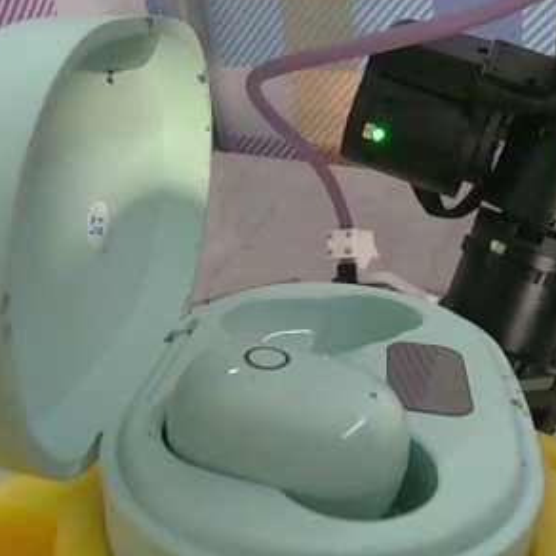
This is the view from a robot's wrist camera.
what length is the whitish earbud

~2.3 centimetres.

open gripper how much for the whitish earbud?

~1.4 centimetres.

